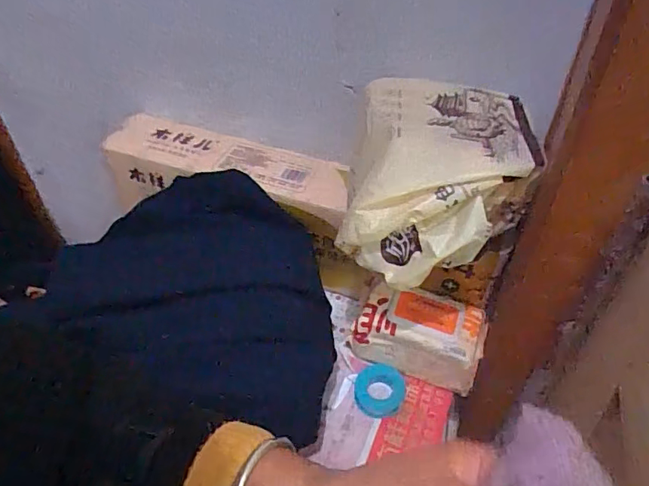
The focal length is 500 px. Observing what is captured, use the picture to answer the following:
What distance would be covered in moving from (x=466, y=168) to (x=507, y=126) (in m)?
0.10

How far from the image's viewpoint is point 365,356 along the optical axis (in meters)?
0.67

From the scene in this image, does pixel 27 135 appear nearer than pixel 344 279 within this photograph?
No

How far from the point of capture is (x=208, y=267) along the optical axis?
24.38 inches

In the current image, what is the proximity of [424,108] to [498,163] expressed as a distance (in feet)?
0.39

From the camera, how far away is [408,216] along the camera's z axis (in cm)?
47.8

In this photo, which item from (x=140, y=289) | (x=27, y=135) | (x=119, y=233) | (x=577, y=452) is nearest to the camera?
(x=577, y=452)

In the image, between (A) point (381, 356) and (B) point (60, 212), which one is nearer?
(A) point (381, 356)

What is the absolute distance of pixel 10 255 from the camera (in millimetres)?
626

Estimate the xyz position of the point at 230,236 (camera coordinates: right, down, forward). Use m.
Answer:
(-0.119, -0.009, 0.646)

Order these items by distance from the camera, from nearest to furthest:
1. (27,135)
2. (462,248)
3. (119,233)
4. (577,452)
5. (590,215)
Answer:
(577,452)
(462,248)
(590,215)
(119,233)
(27,135)

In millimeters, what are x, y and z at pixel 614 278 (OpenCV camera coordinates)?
(334, 40, 552)

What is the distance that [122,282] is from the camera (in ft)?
1.99

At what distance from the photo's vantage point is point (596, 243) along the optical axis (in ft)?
1.77

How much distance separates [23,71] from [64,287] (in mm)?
426

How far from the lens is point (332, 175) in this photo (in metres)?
0.68

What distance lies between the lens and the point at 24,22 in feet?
2.43

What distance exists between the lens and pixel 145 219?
672 millimetres

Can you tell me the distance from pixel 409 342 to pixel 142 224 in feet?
1.24

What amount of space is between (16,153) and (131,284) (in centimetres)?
50.9

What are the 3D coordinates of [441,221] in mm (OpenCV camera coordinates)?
(116, -21, 482)

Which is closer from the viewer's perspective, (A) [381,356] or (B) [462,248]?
(B) [462,248]

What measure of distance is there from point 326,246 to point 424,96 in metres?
0.25
